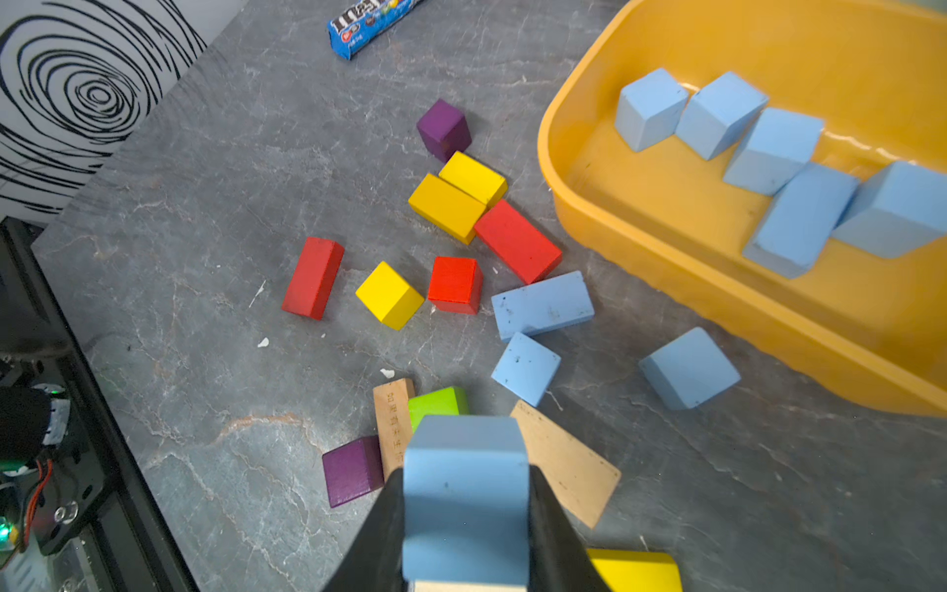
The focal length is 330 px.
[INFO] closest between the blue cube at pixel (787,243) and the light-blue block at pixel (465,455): the light-blue block
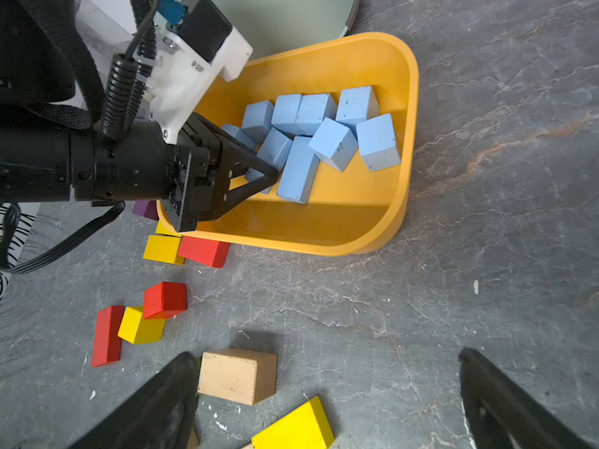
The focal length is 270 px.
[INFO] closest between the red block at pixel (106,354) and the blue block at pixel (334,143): the blue block
